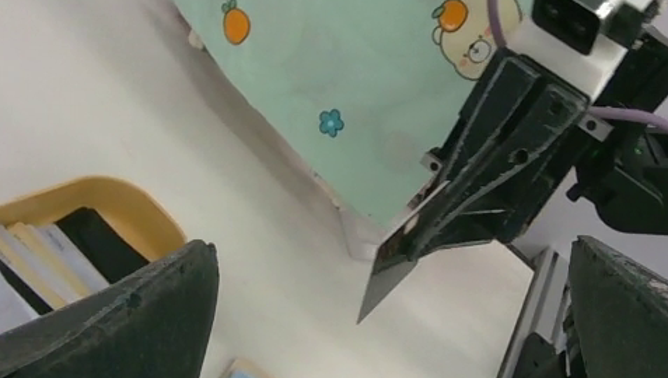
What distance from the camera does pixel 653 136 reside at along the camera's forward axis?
40.4cm

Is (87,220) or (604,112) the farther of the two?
(87,220)

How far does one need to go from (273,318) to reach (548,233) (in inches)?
19.16

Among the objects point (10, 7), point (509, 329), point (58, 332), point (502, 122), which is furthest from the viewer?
point (509, 329)

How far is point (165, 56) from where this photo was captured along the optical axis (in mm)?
666

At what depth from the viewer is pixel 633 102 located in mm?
380

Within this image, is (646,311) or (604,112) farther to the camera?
(604,112)

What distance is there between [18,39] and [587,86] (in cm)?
49.2

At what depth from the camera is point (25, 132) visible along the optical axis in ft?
1.637

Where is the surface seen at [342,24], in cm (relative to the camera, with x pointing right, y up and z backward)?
(0.8, 13.7, -50.2)

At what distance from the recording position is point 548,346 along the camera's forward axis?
0.647 m

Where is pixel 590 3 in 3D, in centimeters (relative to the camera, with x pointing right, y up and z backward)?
(12.8, 9.3, -28.9)

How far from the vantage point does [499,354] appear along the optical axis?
2.013 ft

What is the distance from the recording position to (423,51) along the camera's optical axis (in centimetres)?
46.6

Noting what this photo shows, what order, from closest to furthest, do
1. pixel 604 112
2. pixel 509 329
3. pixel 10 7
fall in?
1. pixel 604 112
2. pixel 10 7
3. pixel 509 329

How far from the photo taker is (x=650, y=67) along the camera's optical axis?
36.4 cm

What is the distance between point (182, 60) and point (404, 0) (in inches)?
11.92

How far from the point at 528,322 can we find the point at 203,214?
38.6 cm

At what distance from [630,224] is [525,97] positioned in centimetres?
16.2

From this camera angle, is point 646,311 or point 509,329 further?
point 509,329

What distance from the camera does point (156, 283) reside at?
0.115 meters

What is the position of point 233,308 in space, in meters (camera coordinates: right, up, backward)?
(-0.077, -0.093, -0.484)

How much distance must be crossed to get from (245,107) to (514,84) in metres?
0.407
